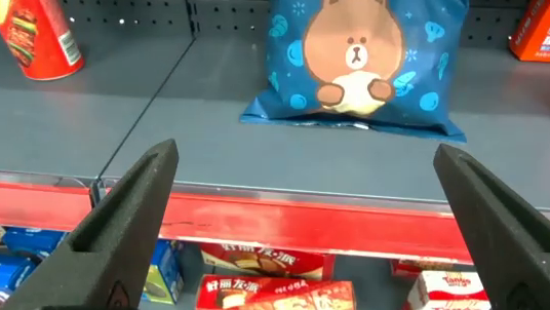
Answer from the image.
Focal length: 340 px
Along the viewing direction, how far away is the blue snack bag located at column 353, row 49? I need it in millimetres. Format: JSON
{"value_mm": 275}
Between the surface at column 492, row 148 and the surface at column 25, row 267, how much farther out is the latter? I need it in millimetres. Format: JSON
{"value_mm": 231}
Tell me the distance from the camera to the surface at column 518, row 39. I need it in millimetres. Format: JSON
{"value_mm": 436}
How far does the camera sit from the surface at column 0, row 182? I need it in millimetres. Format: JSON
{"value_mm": 291}
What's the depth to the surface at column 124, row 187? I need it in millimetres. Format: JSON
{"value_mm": 96}
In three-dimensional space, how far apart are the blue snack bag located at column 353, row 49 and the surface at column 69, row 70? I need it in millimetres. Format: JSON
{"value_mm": 334}
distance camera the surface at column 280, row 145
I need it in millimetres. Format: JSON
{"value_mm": 310}
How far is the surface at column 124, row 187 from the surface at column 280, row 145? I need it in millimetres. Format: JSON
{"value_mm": 220}
